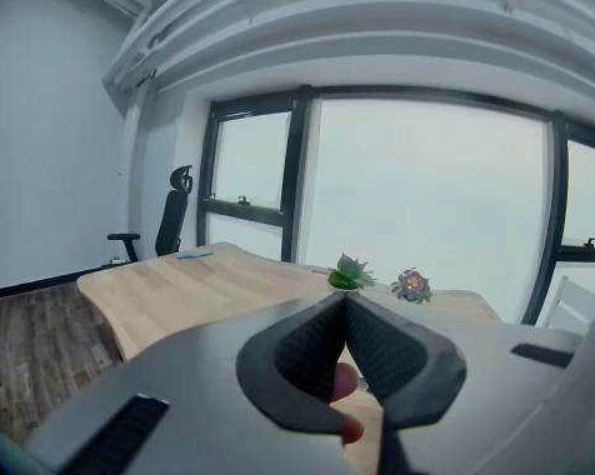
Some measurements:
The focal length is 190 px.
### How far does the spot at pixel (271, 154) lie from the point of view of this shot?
122.8cm.

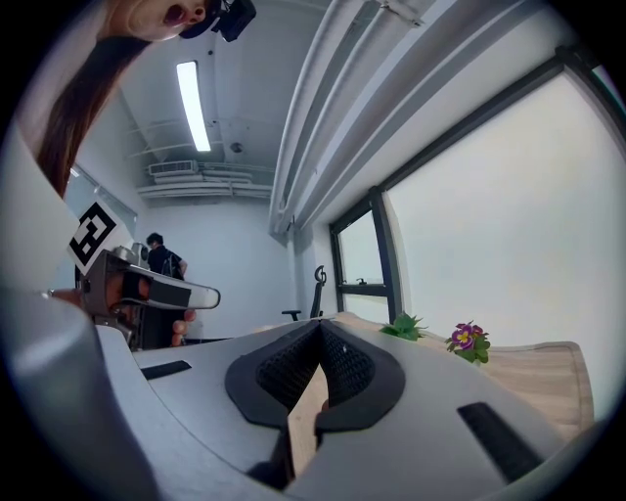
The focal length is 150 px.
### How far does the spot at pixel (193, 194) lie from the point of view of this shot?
214.8cm.

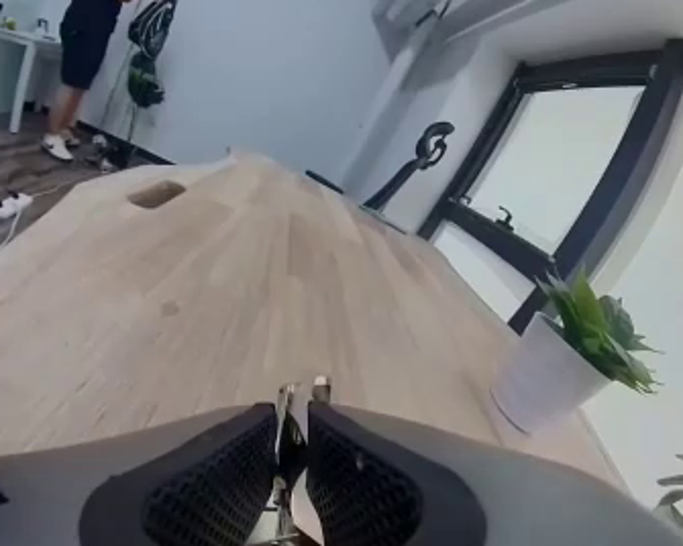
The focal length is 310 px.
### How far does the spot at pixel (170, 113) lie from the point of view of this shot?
209.1cm.

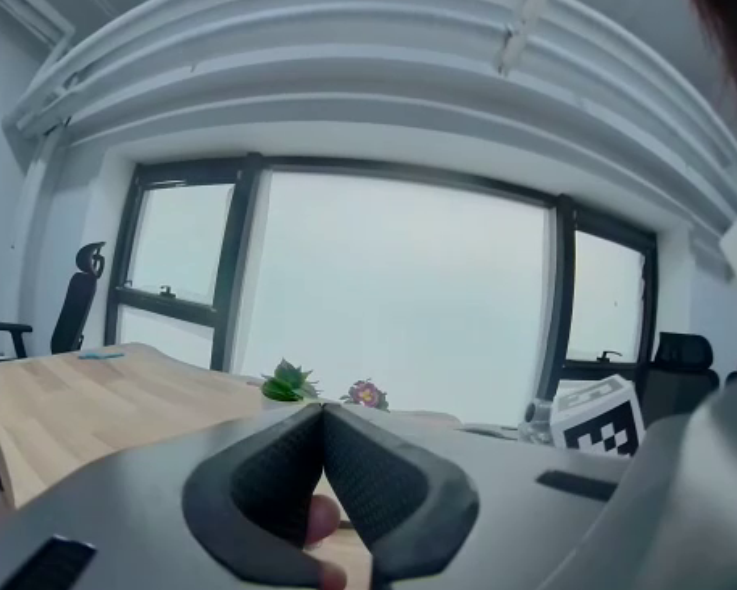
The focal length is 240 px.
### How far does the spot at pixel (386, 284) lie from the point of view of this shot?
114.8cm.

